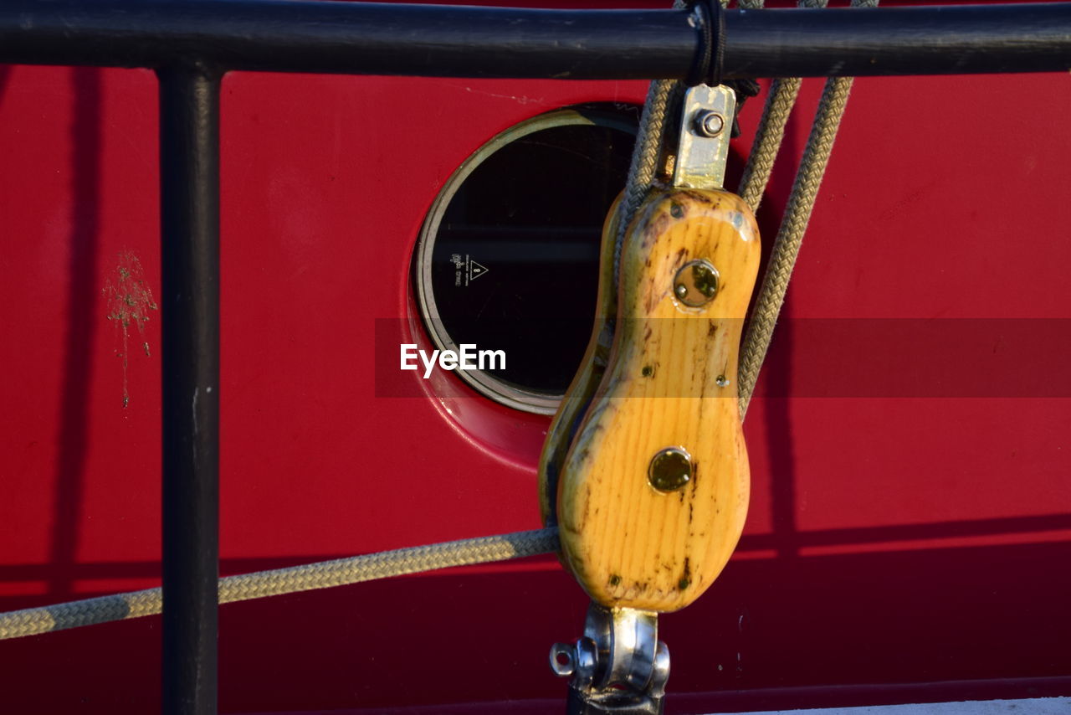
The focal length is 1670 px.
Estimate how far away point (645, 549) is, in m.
0.73
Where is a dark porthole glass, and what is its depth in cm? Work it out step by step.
Position in the image: (524, 249)
Endpoints: (481, 390), (569, 110)
Size in the image = √((569 − 481)² + (390 − 110)²) = 294 px
True size ≈ 19.8 cm
Distance from the camera = focal length × true size ÷ size in the image = 1670 × 19.8 ÷ 294 = 112.5 cm
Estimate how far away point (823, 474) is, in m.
1.16
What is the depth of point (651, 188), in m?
0.72
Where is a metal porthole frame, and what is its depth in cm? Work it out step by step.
Position in the image: (433, 229)
Endpoints: (461, 378), (527, 120)
Size in the image = √((527 − 461)² + (378 − 120)²) = 266 px
True size ≈ 17.8 cm
Distance from the camera = focal length × true size ÷ size in the image = 1670 × 17.8 ÷ 266 = 111.8 cm
